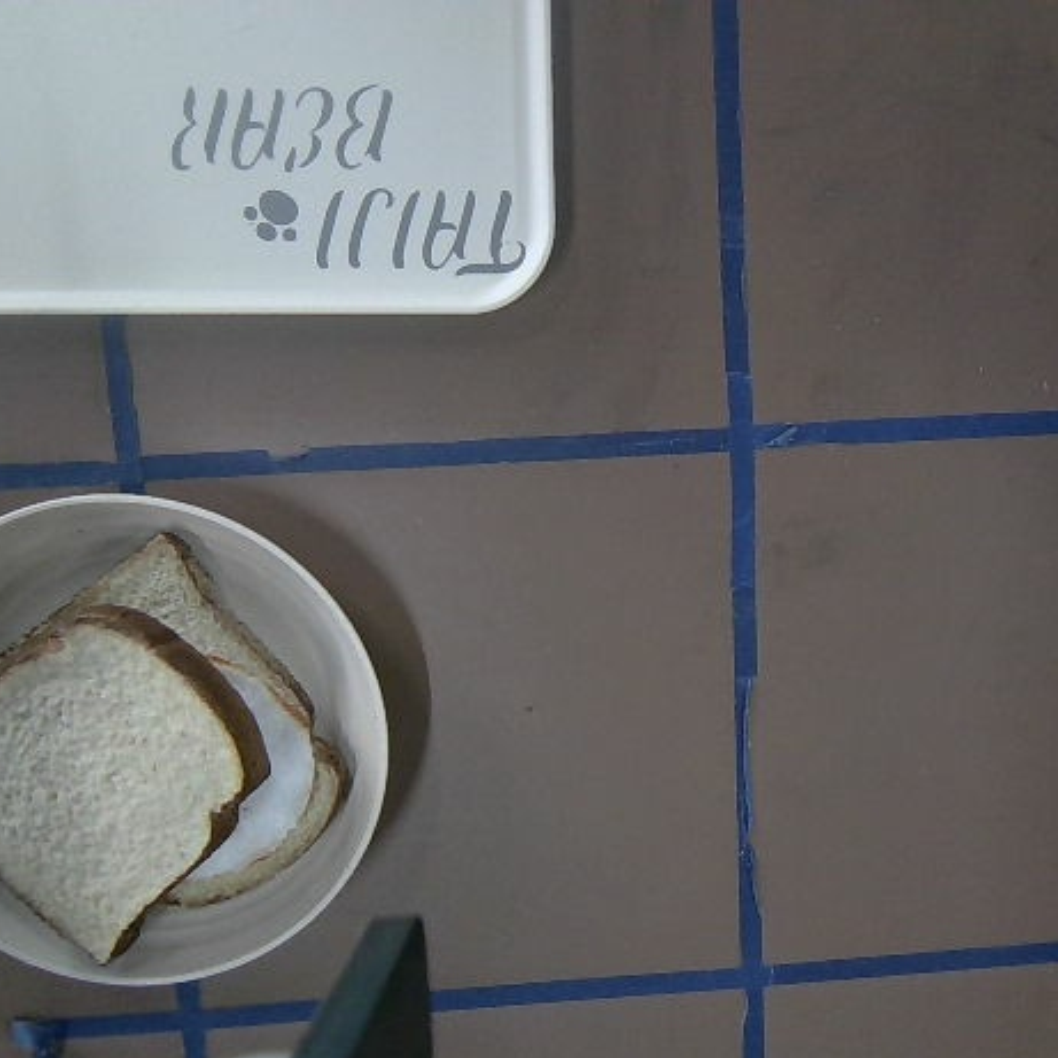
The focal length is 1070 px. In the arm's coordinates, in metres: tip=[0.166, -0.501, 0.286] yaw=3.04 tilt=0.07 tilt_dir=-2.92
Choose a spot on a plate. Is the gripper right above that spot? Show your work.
Plate: pixel (356, 719)
Spot straight below the gripper: (648, 629)
Error right in the image ≈ -0.120 m
Error up in the image ≈ -0.033 m
Image right, in the arm's axes = (cos(yaw), sin(yaw)) = (cos(3.04), sin(3.04)) = (-0.995, 0.101)
Image up, in the arm's axes = (-sin(yaw), cos(yaw)) = (-0.101, -0.995)
Move = error right · image right + error up · image up = -0.120 · (-0.995, 0.101) + (-0.033) · (-0.101, -0.995) = (0.123, 0.021) m
New position = tip + move = (0.166, -0.501) + (0.123, 0.021) = (0.289, -0.480) m
Distance to move = √(0.123² + 0.021²) = 0.125 m
Lined up (within 0.02 m)? 0.125 ≥ 0.02, so no
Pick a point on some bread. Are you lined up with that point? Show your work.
Bread: pixel (86, 783)
Spot straight below the gripper: (648, 629)
Error right in the image ≈ -0.225 m
Error up in the image ≈ -0.053 m
Image right, in the arm's axes = (cos(yaw), sin(yaw)) = (cos(3.04), sin(3.04)) = (-0.995, 0.101)
Image up, in the arm's axes = (-sin(yaw), cos(yaw)) = (-0.101, -0.995)
Move = error right · image right + error up · image up = -0.225 · (-0.995, 0.101) + (-0.053) · (-0.101, -0.995) = (0.229, 0.030) m
New position = tip + move = (0.166, -0.501) + (0.229, 0.030) = (0.395, -0.471) m
Distance to move = √(0.229² + 0.030²) = 0.231 m
Lined up (within 0.02 m)? 0.231 ≥ 0.02, so no
